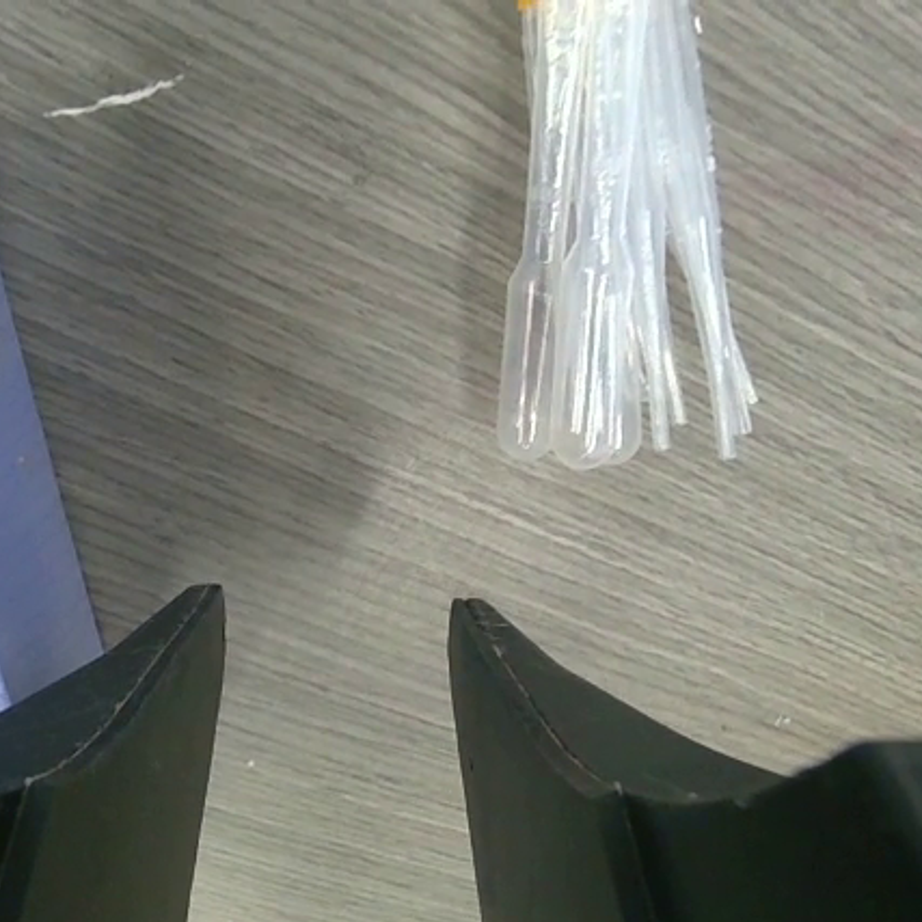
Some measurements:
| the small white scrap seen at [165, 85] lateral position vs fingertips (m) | left 0.031 |
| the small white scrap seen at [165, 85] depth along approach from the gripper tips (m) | 0.077 |
